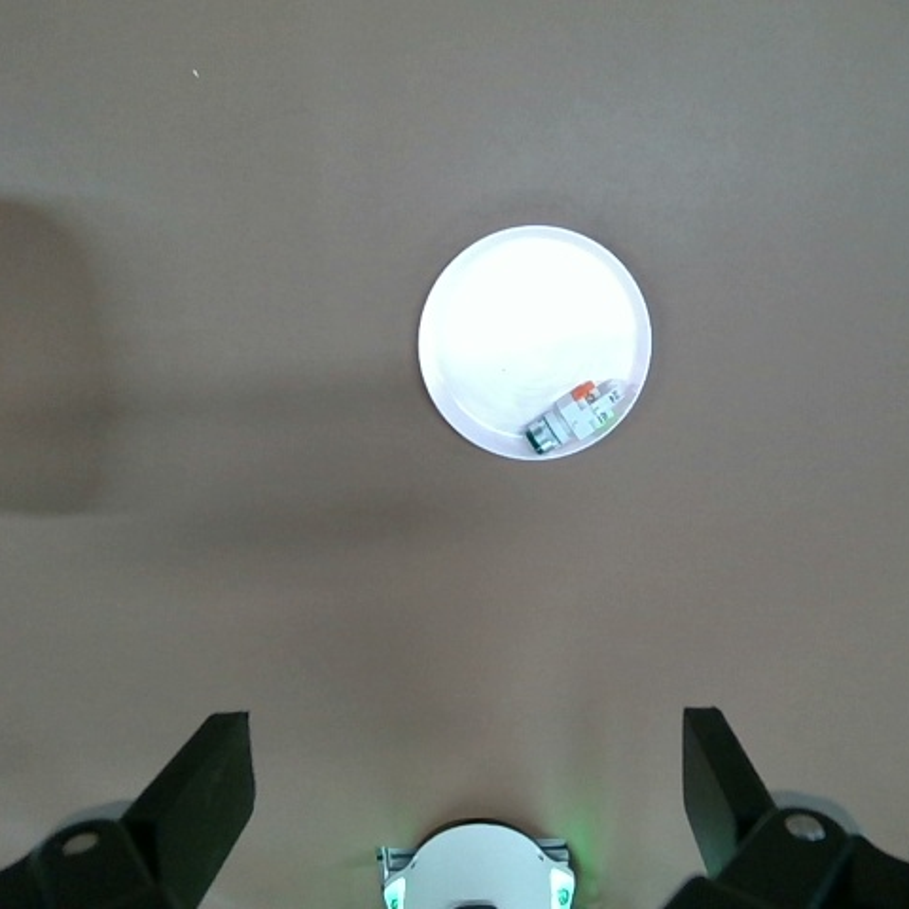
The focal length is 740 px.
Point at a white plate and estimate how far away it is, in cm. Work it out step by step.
Pixel: (534, 313)
Edges: (534, 226), (534, 459)
Size in the image = 459 − 226 = 233 px
Real size ≈ 18.4 cm
Depth = focal length × real size / size in the image = 740 × 18.4 / 233 = 58.4 cm
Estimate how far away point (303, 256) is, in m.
0.575
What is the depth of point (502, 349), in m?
0.593
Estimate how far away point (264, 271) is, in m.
0.577
